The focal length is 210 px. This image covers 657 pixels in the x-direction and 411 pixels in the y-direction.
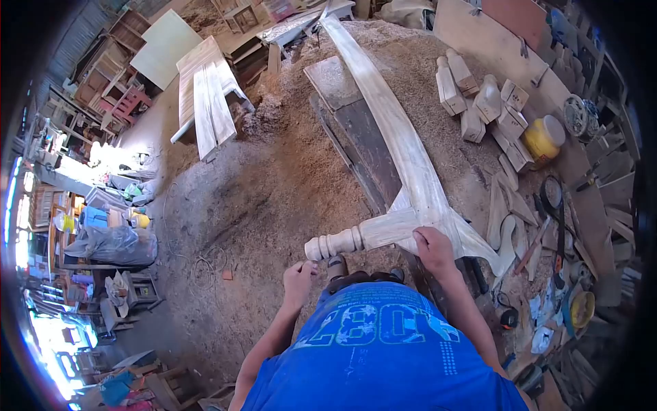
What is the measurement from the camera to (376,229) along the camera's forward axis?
0.555 metres

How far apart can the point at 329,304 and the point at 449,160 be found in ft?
1.994

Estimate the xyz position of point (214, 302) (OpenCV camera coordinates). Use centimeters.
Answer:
(-94.5, 78.0, 144.2)

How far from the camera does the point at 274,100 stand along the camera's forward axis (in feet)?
4.942

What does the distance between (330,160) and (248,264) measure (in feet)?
3.164

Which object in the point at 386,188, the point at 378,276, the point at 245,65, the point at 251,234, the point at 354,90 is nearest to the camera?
the point at 386,188

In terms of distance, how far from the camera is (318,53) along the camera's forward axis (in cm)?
126.5

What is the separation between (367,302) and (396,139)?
0.500m

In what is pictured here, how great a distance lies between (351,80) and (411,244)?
27.27 inches

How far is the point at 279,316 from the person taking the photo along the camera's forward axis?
0.425m

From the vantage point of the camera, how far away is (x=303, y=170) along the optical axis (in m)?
1.527

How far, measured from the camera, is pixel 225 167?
1.682 metres

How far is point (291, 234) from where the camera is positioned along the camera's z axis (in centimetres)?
142.9

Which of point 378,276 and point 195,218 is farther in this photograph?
point 195,218

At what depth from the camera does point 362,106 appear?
2.398 feet

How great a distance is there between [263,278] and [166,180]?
1.585 meters

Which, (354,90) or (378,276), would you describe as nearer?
(354,90)

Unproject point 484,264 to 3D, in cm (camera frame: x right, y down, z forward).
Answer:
(51.4, 18.3, 53.3)

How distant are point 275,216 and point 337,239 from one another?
38.41 inches

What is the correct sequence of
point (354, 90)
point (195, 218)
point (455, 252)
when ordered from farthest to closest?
point (195, 218) > point (354, 90) > point (455, 252)

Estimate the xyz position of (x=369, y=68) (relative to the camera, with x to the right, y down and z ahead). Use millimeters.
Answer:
(174, -587, 733)

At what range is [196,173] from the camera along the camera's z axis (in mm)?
1733

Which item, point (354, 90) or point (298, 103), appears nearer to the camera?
point (354, 90)
